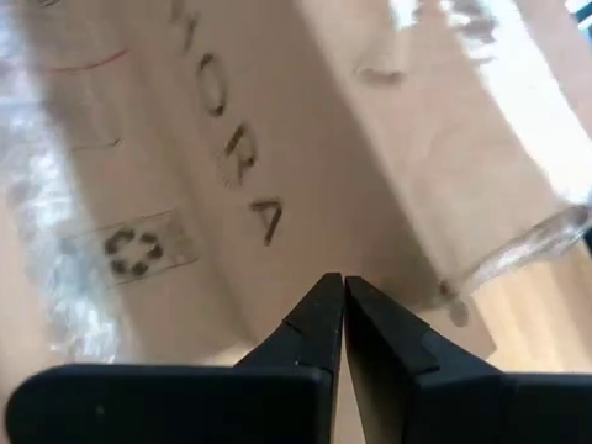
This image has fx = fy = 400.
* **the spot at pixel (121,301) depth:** 19 centimetres
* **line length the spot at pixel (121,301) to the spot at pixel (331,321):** 14 centimetres
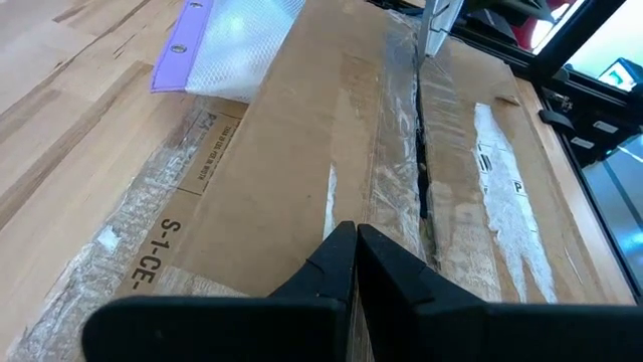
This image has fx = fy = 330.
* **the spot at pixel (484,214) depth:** 15 centimetres
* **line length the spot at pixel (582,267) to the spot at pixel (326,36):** 19 centimetres
